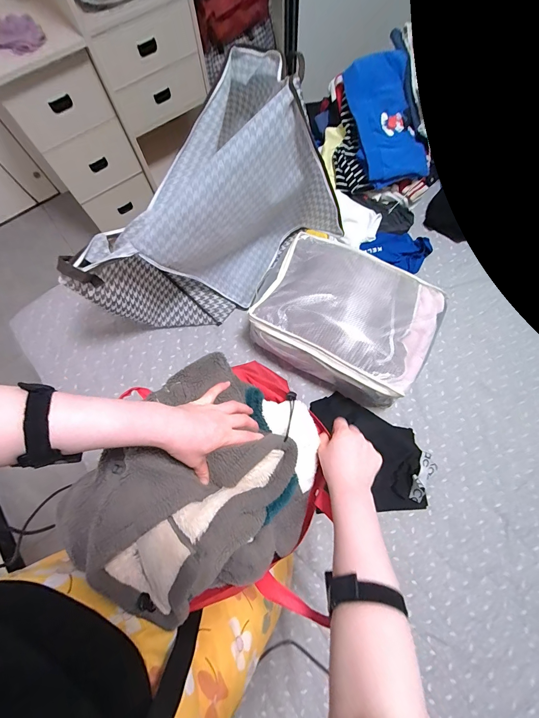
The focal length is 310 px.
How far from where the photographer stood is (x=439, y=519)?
0.76m

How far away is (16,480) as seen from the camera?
4.186ft

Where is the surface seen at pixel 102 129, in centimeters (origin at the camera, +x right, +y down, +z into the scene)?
(-64.5, -88.4, 118.9)

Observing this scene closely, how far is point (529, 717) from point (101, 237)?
4.524 feet

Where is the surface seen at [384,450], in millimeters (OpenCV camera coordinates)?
(287, 227, 767)

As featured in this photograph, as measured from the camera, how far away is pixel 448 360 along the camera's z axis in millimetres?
876

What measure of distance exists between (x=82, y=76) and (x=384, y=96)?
3.242 feet

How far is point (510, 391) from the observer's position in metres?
0.84

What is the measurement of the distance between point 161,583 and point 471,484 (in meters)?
0.77

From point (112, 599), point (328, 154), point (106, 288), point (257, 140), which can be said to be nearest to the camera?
point (112, 599)

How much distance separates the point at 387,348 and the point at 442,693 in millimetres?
748

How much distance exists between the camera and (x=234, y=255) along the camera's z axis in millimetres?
895

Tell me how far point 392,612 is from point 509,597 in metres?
0.66

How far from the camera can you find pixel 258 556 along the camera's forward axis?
0.41 metres

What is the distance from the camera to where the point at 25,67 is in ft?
3.16

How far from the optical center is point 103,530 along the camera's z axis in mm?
398

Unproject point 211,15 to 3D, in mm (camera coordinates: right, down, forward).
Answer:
(-215, -1265, 1136)

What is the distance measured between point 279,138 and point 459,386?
2.503ft

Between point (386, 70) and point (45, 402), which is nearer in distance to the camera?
point (45, 402)

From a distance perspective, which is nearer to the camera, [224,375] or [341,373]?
[224,375]

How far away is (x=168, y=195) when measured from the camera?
73.1 cm

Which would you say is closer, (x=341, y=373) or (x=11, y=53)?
(x=341, y=373)

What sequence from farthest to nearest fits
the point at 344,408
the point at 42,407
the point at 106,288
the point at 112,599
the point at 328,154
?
the point at 328,154 > the point at 344,408 > the point at 106,288 > the point at 112,599 > the point at 42,407
